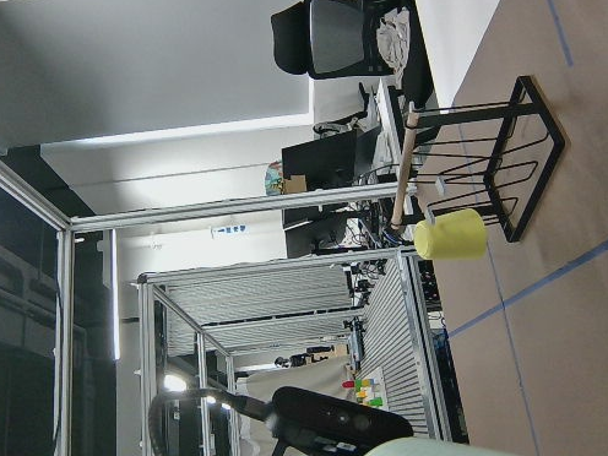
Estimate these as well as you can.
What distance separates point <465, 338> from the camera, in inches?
Its depth is about 49 in.
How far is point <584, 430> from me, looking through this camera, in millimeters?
Depth: 757 mm.
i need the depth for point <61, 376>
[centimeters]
Looks like 130 cm.
